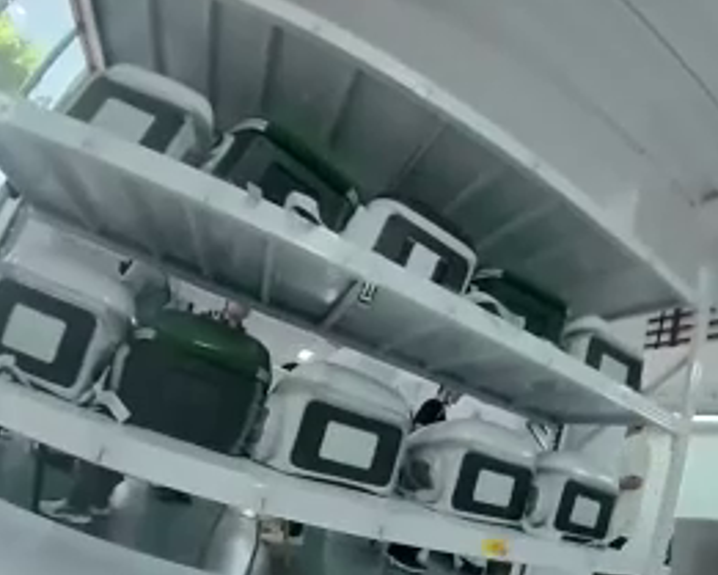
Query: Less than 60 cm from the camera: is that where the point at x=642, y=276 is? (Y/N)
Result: N
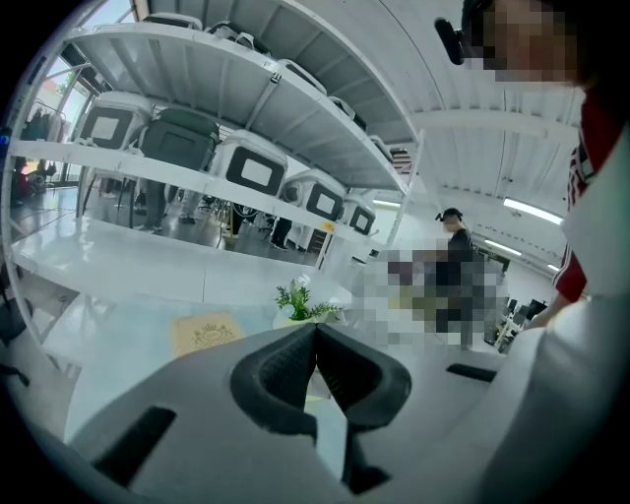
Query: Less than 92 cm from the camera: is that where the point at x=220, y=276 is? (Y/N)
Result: Y
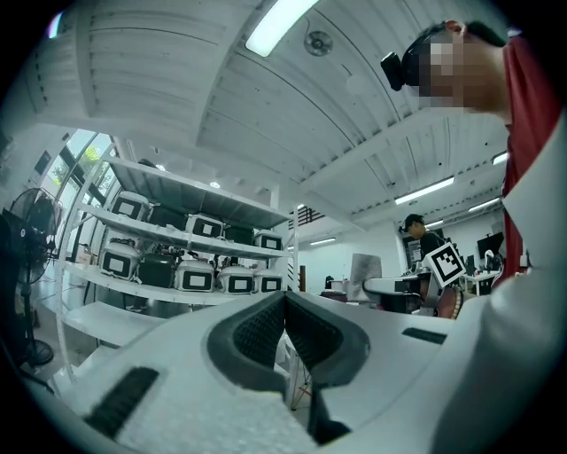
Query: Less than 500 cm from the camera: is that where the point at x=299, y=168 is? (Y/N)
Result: Y
